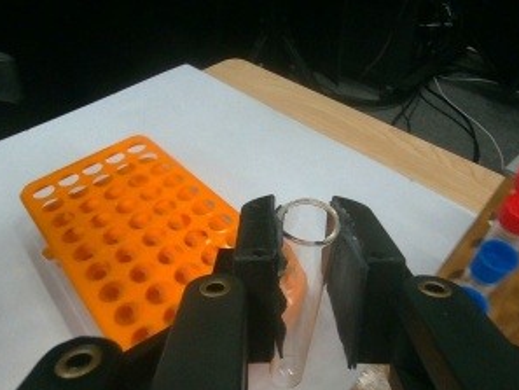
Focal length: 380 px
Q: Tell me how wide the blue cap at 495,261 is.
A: 2.1 centimetres.
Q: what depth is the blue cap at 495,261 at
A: 16.3 centimetres.
